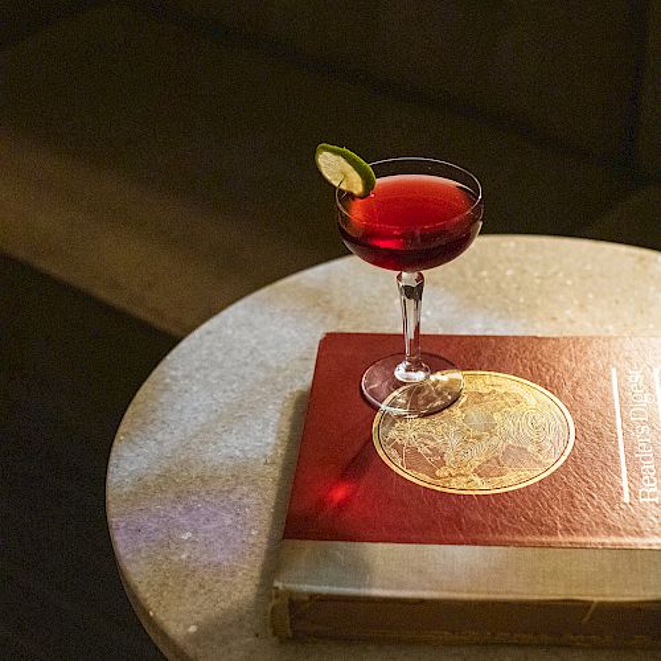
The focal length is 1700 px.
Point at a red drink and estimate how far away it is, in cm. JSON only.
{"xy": [411, 222], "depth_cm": 107.9}
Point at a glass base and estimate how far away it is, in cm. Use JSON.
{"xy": [415, 390], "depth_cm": 110.6}
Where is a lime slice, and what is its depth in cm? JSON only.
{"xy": [345, 169], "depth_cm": 107.6}
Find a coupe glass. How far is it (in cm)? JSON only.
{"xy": [410, 247], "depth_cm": 104.8}
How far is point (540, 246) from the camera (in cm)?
130.4
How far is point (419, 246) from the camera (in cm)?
104.8
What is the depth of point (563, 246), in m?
1.30
